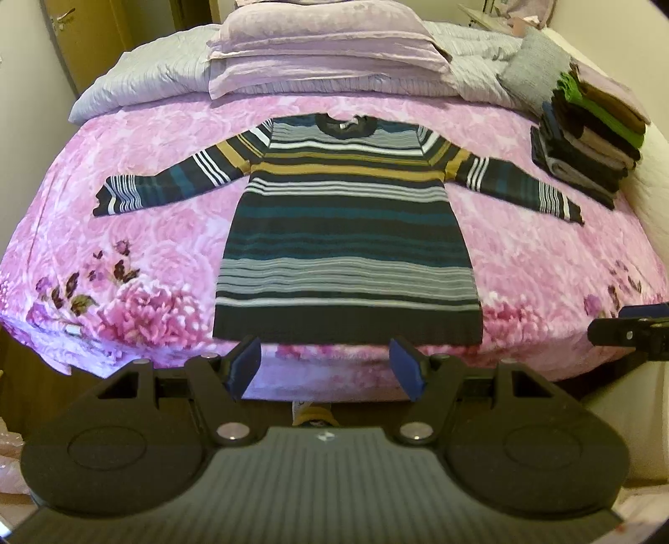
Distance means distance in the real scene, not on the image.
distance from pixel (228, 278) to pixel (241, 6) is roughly 37.2 inches
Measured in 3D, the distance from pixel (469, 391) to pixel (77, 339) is 27.0 inches.
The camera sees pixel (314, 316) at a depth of 19.1 inches.
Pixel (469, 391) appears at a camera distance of 3.1 inches.
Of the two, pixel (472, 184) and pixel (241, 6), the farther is pixel (241, 6).
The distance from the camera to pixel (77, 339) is 18.6 inches.
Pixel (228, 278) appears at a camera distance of 20.3 inches.
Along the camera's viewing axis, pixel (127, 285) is 19.8 inches out.
